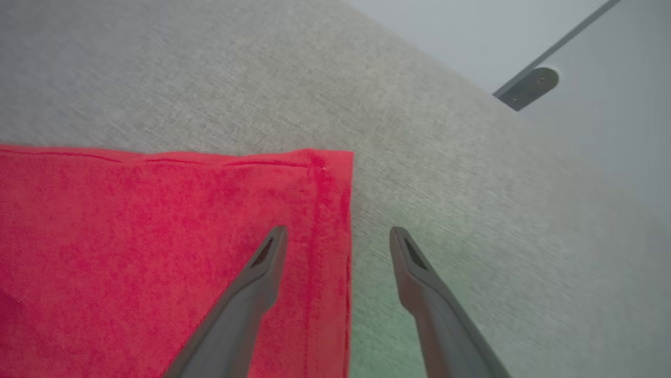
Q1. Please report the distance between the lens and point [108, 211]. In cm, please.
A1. 12.3 cm

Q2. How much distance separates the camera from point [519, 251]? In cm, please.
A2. 17.7 cm

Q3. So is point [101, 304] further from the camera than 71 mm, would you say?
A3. yes

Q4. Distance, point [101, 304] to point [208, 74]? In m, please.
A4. 0.133 m

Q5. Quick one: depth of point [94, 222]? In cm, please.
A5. 12.0 cm

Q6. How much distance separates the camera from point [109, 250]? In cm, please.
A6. 11.8 cm

